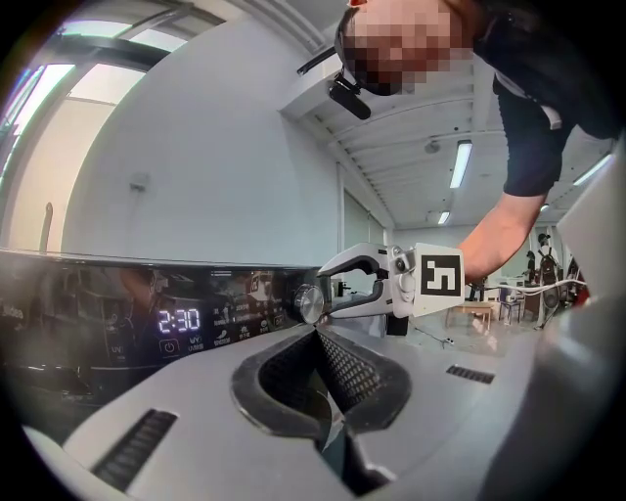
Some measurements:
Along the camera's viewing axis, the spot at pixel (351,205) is 3134 millimeters out.
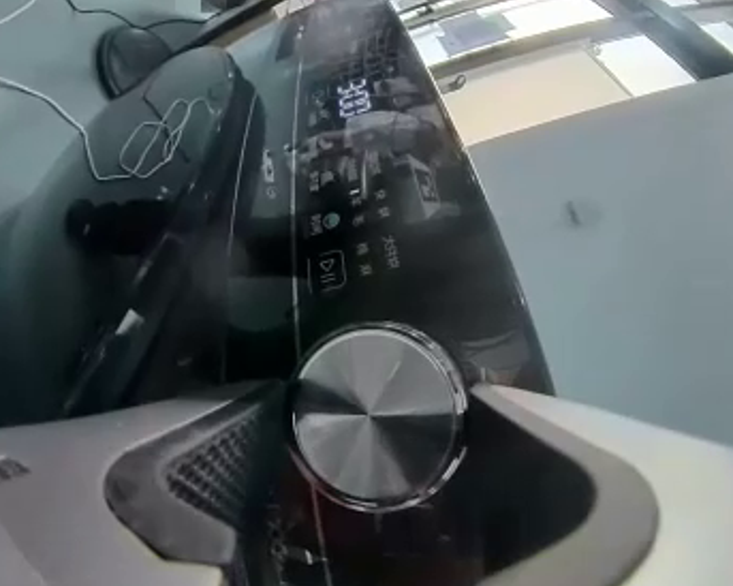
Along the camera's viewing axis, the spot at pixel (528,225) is 908 millimeters out.
